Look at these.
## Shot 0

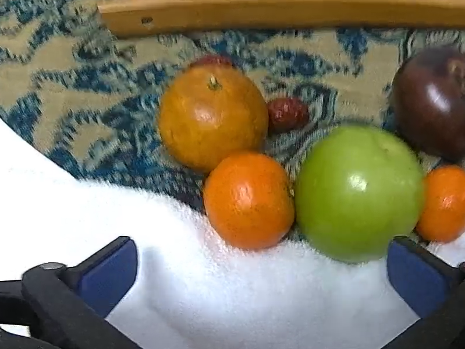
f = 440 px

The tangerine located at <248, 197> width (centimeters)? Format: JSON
{"answer_cm": 3.6}
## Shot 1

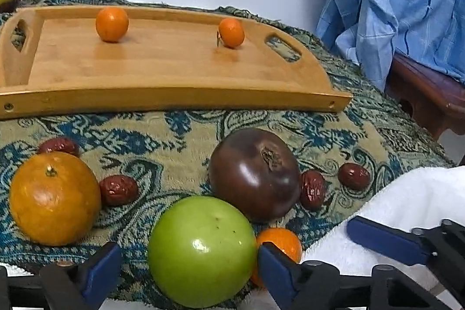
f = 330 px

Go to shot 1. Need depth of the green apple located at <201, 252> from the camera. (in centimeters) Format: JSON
{"answer_cm": 13.6}
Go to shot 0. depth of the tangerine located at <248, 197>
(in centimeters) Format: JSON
{"answer_cm": 17.5}
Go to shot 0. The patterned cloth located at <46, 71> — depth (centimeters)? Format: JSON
{"answer_cm": 26.3}
